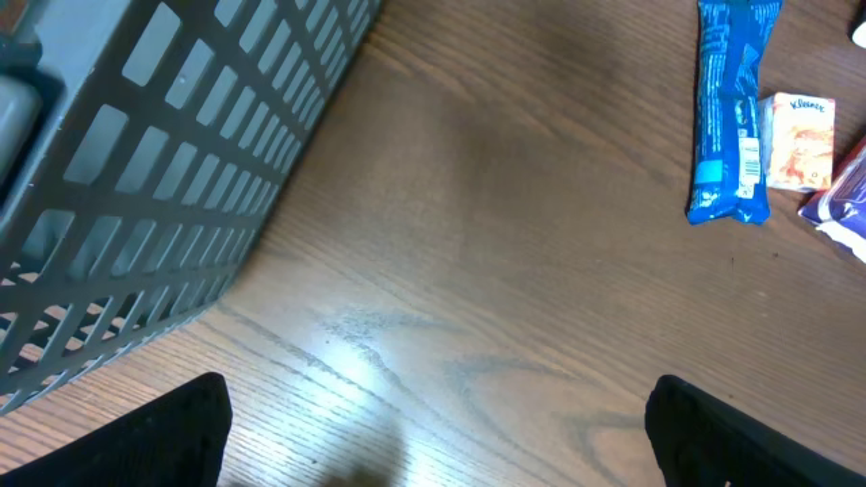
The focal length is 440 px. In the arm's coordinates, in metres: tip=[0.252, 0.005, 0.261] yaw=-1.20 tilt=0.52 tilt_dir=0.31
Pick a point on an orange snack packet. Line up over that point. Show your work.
Orange snack packet: at (799, 117)
Spot straight below the gripper: (423, 306)
Gap right in the image: about 0.302 m
Gap up in the image: about 0.156 m
Image right, in the arm's axes = (cos(yaw), sin(yaw)) = (cos(-1.20), sin(-1.20)) = (0.362, -0.932)
Image up, in the arm's axes = (-sin(yaw), cos(yaw)) = (0.932, 0.362)
Move = gap right * image right + gap up * image up = 0.302 * (0.362, -0.932) + 0.156 * (0.932, 0.362) = (0.255, -0.225) m
Target = tip + move = (0.252, 0.005) + (0.255, -0.225) = (0.507, -0.220) m
Distance to move = sqrt(0.255^2 + (-0.225)^2) = 0.340 m
Lined up before the move (within 0.02 m)? 0.340 >= 0.02, so no
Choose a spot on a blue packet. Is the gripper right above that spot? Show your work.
Blue packet: at (738, 20)
Spot straight below the gripper: (423, 306)
Gap right in the image: about 0.256 m
Gap up in the image: about 0.237 m
Image right, in the arm's axes = (cos(yaw), sin(yaw)) = (cos(-1.20), sin(-1.20)) = (0.362, -0.932)
Image up, in the arm's axes = (-sin(yaw), cos(yaw)) = (0.932, 0.362)
Move = gap right * image right + gap up * image up = 0.256 * (0.362, -0.932) + 0.237 * (0.932, 0.362) = (0.314, -0.153) m
Target = tip + move = (0.252, 0.005) + (0.314, -0.153) = (0.566, -0.148) m
Distance to move = sqrt(0.314^2 + (-0.153)^2) = 0.349 m
Lined up (within 0.02 m)? 0.349 >= 0.02, so no
